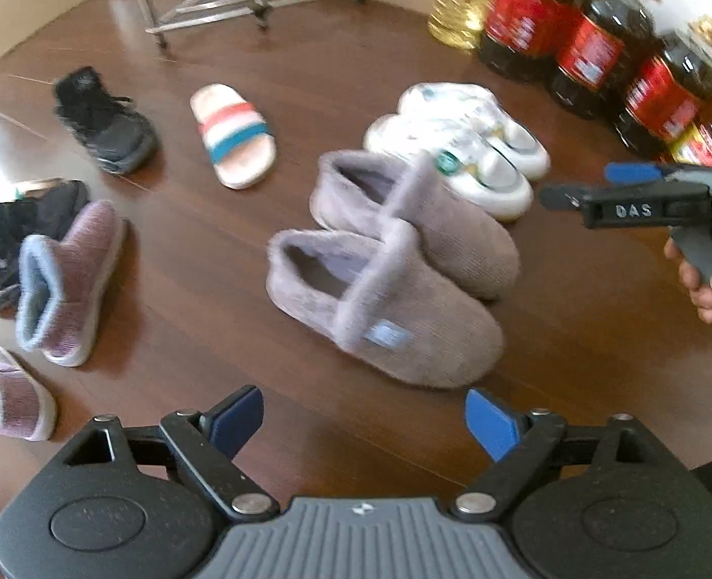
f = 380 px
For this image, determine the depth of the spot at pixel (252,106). 572 mm
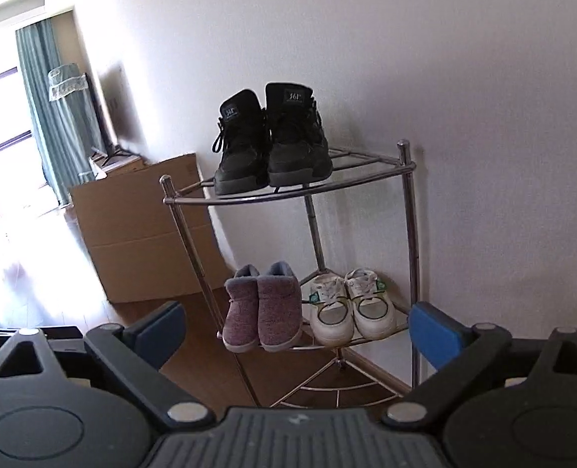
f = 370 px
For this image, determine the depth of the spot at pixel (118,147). 3115 mm
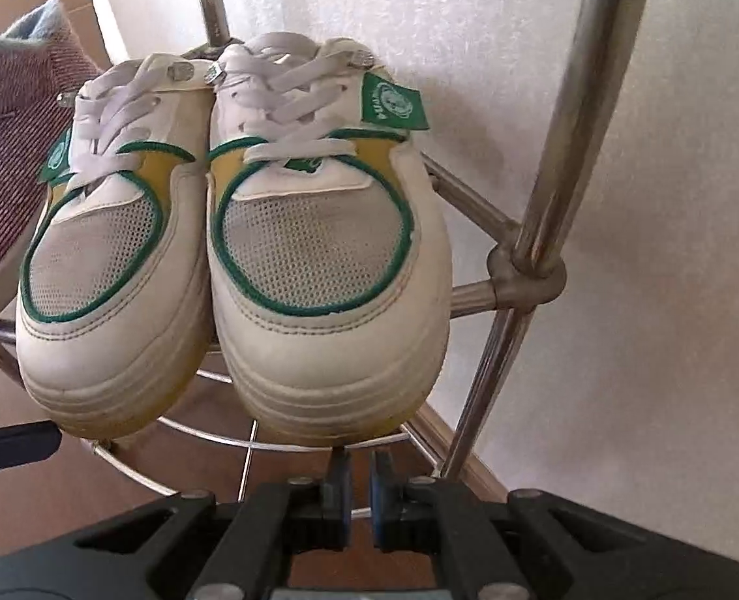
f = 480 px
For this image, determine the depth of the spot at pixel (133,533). 71 mm
